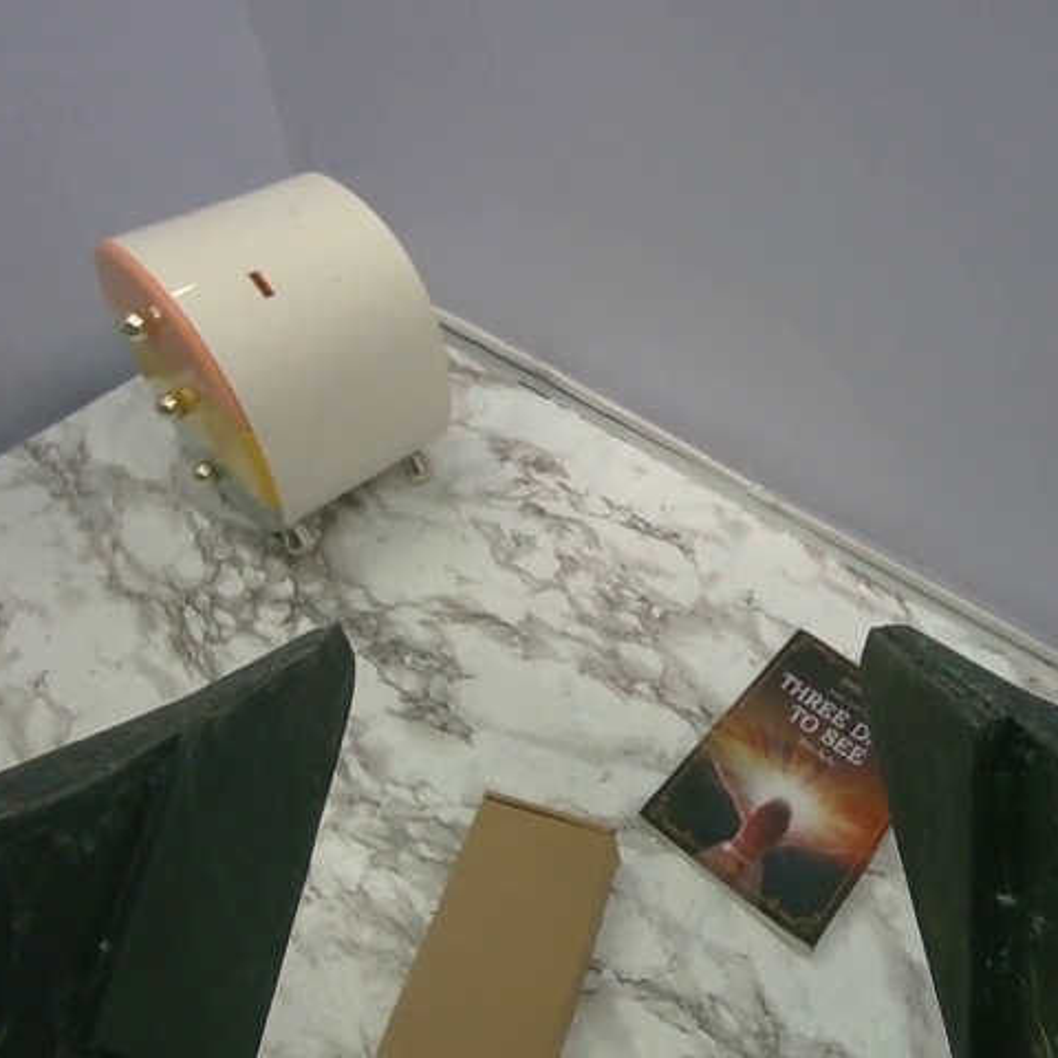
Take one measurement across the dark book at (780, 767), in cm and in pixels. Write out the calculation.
True span ≈ 14.1 cm
Endpoints: (721, 719), (876, 847)
Span in pixels = √((876 − 721)² + (847 − 719)²) = 201 px
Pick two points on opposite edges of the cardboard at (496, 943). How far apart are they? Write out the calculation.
True span ≈ 9.5 cm
Endpoints: (433, 922), (583, 972)
Span in pixels = √((583 − 433)² + (972 − 922)²) = 158 px
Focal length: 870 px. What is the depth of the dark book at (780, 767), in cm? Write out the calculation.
Distance from the camera = focal length × true span / span in pixels = 870 × 14.1 / 201 = 61.0 cm
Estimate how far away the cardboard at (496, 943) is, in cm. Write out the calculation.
Distance from the camera = focal length × true span / span in pixels = 870 × 9.5 / 158 = 52.3 cm
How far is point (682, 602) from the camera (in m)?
0.73
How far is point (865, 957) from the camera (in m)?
0.56
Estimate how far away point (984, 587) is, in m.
0.74
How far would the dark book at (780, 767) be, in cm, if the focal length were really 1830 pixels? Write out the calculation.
Distance from the camera = focal length × true span / span in pixels = 1830 × 14.1 / 201 = 128.4 cm
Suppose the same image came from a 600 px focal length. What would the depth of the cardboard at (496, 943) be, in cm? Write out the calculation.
Distance from the camera = focal length × true span / span in pixels = 600 × 9.5 / 158 = 36.1 cm
